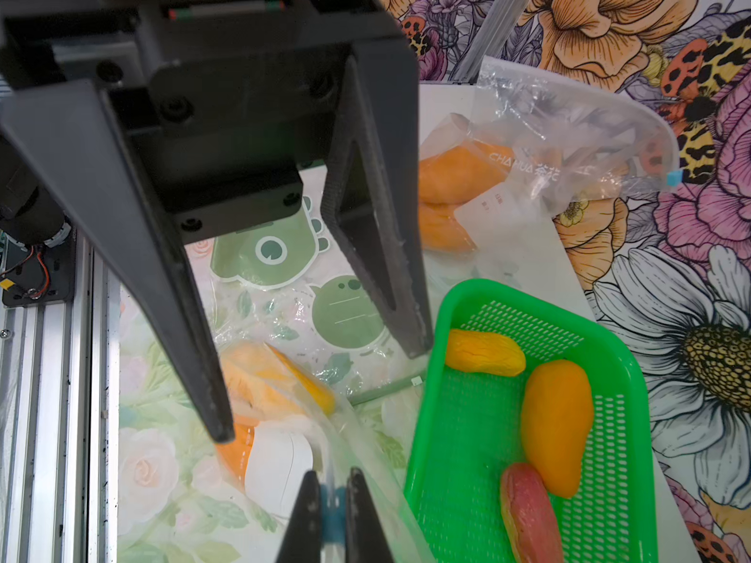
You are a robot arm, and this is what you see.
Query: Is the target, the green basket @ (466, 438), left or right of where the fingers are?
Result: Right.
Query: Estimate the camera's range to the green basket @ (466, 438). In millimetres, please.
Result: 415 mm.
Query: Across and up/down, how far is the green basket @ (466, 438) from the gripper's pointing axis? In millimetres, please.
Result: Right 172 mm; down 248 mm.
